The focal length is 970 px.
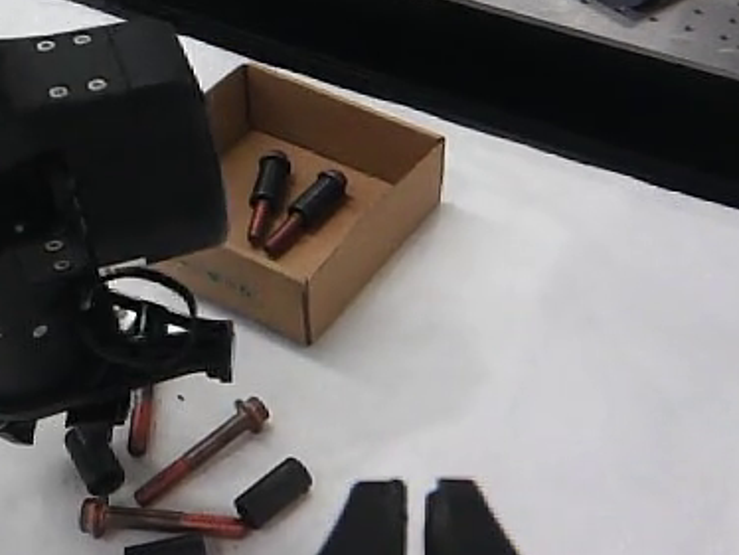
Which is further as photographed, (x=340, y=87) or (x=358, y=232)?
(x=340, y=87)

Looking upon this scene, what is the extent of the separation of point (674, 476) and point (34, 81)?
339 millimetres

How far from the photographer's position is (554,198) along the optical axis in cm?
60.2

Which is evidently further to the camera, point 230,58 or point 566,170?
point 230,58

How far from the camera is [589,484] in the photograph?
0.461 m

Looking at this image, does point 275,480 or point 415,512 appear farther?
point 275,480

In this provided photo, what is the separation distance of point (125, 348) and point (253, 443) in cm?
14.5

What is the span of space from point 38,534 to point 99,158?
8.92 inches

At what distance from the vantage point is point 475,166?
62.3 centimetres

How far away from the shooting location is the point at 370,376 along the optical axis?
0.507 m

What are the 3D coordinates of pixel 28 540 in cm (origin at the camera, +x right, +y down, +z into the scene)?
(-15.3, 11.9, 44.6)

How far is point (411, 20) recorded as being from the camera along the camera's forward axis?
702 mm

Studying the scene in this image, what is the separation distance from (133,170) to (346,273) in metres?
0.231

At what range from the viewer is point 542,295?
54.5 centimetres

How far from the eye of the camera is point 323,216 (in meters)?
0.581

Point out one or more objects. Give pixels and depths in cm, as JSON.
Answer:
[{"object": "white-covered bench", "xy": [726, 396], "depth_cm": 49.6}, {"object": "box", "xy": [370, 245], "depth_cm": 53.7}]

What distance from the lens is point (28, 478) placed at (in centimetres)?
46.8

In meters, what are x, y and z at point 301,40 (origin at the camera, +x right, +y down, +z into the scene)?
(-0.053, -0.185, 0.763)
